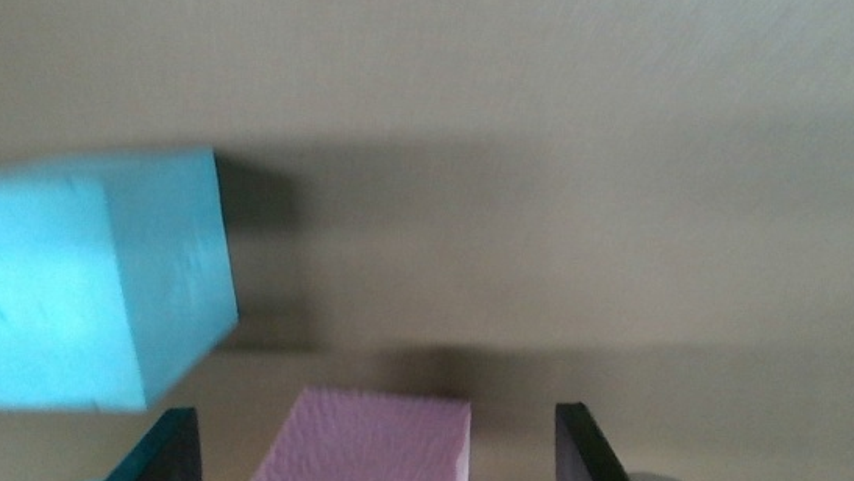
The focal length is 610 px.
Up or down in image to aim the gripper at the blue foam cube near column 74, row 285: Up.
required lateral move for the blue foam cube near column 74, row 285: Left.
